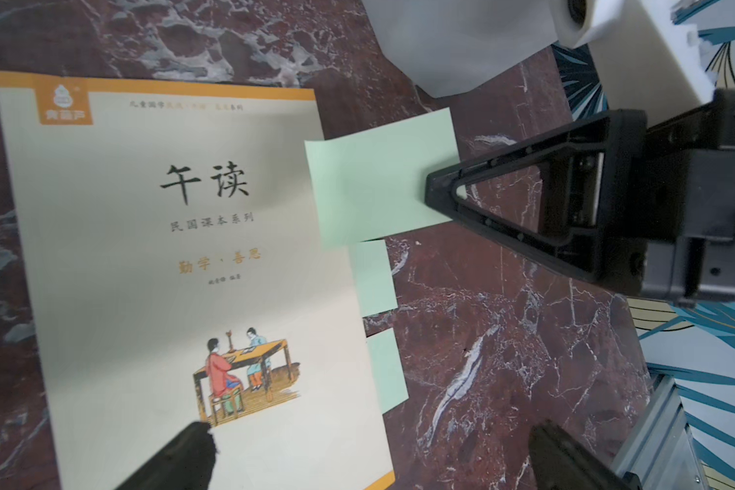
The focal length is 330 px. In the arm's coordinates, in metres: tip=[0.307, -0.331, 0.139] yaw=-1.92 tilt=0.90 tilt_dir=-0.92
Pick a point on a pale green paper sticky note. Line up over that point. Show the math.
Pale green paper sticky note: pixel (370, 167)
Where the gripper would land: (253, 385)
Gap right in the image ~ 0.026 m
Gap up in the image ~ 0.103 m
Image right, in the arm's axes = (cos(yaw), sin(yaw)) = (cos(-1.92), sin(-1.92)) = (-0.342, -0.940)
Image up, in the arm's axes = (-sin(yaw), cos(yaw)) = (0.940, -0.342)
Move = gap right * image right + gap up * image up = 0.026 * (-0.342, -0.940) + 0.103 * (0.940, -0.342) = (0.088, -0.060) m
Goal = tip + move = (0.307, -0.331) + (0.088, -0.060) = (0.395, -0.391) m
Distance to move = sqrt(0.088**2 + (-0.060)**2) = 0.107 m
Already lined up (within 0.02 m)? 0.107 >= 0.02, so no
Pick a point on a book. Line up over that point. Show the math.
Book: pixel (197, 304)
Where the gripper would land: (253, 385)
Gap right in the image ~ -0.035 m
Gap up in the image ~ 0.043 m
Image right, in the arm's axes = (cos(yaw), sin(yaw)) = (cos(-1.92), sin(-1.92)) = (-0.342, -0.940)
Image up, in the arm's axes = (-sin(yaw), cos(yaw)) = (0.940, -0.342)
Move = gap right * image right + gap up * image up = -0.035 * (-0.342, -0.940) + 0.043 * (0.940, -0.342) = (0.052, 0.018) m
Goal = tip + move = (0.307, -0.331) + (0.052, 0.018) = (0.359, -0.313) m
Distance to move = sqrt(0.052**2 + 0.018**2) = 0.055 m
Already lined up (within 0.02 m)? 0.055 >= 0.02, so no
